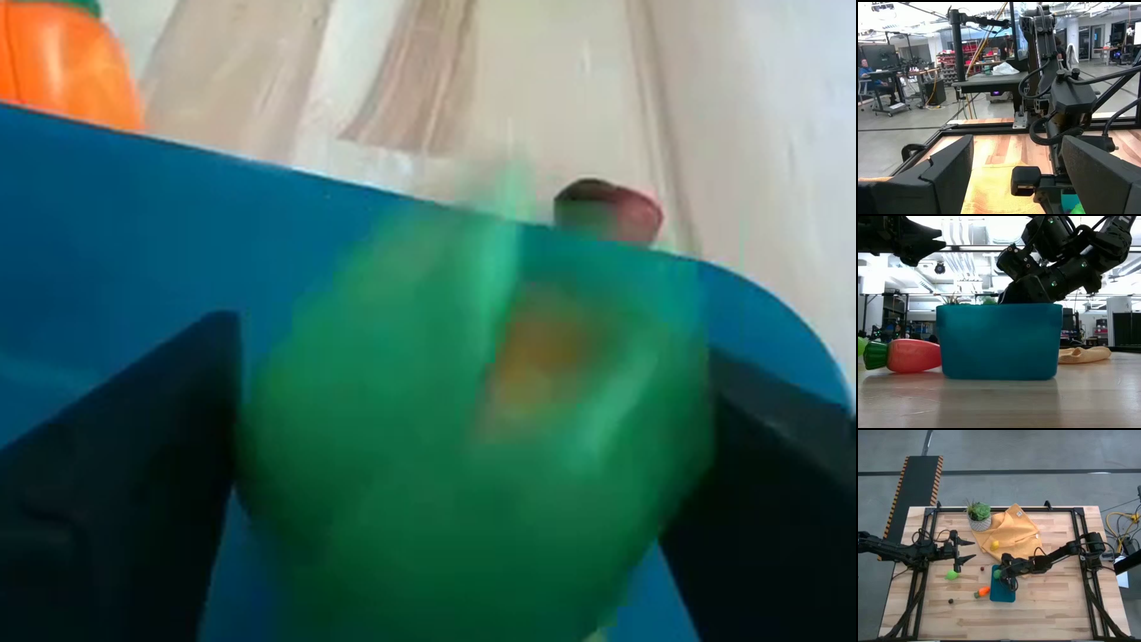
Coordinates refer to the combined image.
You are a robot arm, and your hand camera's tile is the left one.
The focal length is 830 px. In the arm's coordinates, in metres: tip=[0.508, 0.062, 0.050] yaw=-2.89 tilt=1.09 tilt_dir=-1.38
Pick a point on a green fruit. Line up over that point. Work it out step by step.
Green fruit: at (468, 420)
Spot straight below the gripper: (390, 514)
Gap right in the image: about -0.004 m
Gap up in the image: about -0.024 m (as if seen from straight overhead; perspective puts the point's pixel above the landing spot)
Image right, in the arm's axes = (cos(yaw), sin(yaw)) = (cos(-2.89), sin(-2.89)) = (-0.969, -0.249)
Image up, in the arm's axes = (-sin(yaw), cos(yaw)) = (0.249, -0.969)
Move = gap right * image right + gap up * image up = -0.004 * (-0.969, -0.249) + (-0.024) * (0.249, -0.969) = (-0.002, 0.024) m
Target = tip + move = (0.508, 0.062) + (-0.002, 0.024) = (0.506, 0.086) m
Length of the move = sqrt((-0.002)^2 + 0.024^2) = 0.024 m
Lined up before the move (within 0.02 m)? 0.024 >= 0.02, so no
